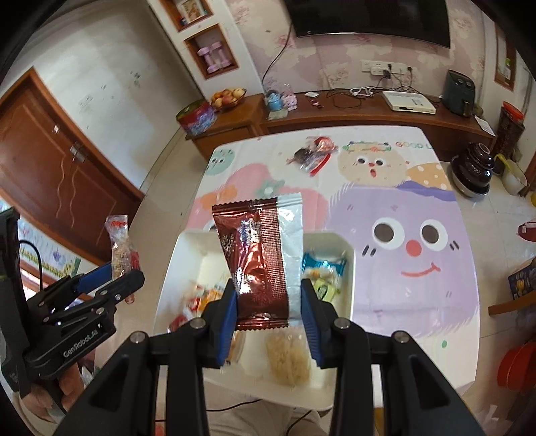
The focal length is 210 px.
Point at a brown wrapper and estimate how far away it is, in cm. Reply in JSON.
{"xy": [248, 226], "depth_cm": 11.0}
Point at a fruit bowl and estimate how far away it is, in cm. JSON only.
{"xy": [224, 100], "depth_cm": 110.6}
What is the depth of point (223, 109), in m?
1.188
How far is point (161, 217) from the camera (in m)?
1.621
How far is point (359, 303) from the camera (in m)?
0.295
